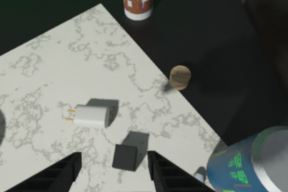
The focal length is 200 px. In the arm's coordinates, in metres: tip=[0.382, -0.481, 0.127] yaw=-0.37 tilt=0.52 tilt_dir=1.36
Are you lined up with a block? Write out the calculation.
Block: pixel (124, 157)
Where the gripper would land: (126, 168)
Offset right in the image ~ -0.002 m
Offset up in the image ~ 0.012 m
Image right, in the arm's axes = (cos(yaw), sin(yaw)) = (cos(-0.37), sin(-0.37)) = (0.932, -0.362)
Image up, in the arm's axes = (-sin(yaw), cos(yaw)) = (0.362, 0.932)
Move = offset right * image right + offset up * image up = -0.002 * (0.932, -0.362) + 0.012 * (0.362, 0.932) = (0.002, 0.012) m
Target = tip + move = (0.382, -0.481) + (0.002, 0.012) = (0.384, -0.469) m
Distance to move = sqrt(0.002**2 + 0.012**2) = 0.012 m
Lined up (within 0.02 m)? 0.012 < 0.02, so yes
